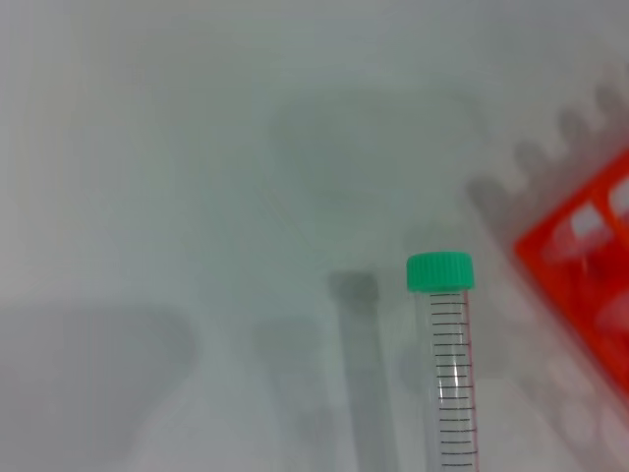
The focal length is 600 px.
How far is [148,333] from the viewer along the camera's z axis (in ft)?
0.672

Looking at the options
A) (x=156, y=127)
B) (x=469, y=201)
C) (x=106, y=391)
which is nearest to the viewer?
(x=106, y=391)

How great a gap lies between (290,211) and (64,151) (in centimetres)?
8.7

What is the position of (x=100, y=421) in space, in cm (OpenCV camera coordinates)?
(-6.5, 5.8, 19.0)

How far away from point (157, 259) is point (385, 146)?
4.48 inches

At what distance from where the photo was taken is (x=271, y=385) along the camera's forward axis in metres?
0.211

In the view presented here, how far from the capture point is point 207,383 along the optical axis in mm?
205

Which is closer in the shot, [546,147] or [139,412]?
[139,412]

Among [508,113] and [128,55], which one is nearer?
[128,55]

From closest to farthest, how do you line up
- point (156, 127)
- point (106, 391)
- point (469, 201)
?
point (106, 391) < point (156, 127) < point (469, 201)

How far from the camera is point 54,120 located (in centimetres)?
22.3

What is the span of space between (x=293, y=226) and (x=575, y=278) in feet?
0.417

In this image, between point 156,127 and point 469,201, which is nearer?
point 156,127

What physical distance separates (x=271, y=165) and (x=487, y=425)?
0.133 metres

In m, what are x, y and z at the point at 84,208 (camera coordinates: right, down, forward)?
(-0.080, -0.011, 0.214)

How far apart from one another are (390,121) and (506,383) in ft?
0.406

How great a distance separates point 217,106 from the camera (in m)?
0.248

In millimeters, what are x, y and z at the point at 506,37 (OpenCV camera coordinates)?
(105, -107, 321)

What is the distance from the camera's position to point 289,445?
0.673ft

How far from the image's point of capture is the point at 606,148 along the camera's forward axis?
1.028ft

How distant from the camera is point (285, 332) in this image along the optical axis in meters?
0.220

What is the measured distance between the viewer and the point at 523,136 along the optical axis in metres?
0.298

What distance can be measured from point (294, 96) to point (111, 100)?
0.249ft
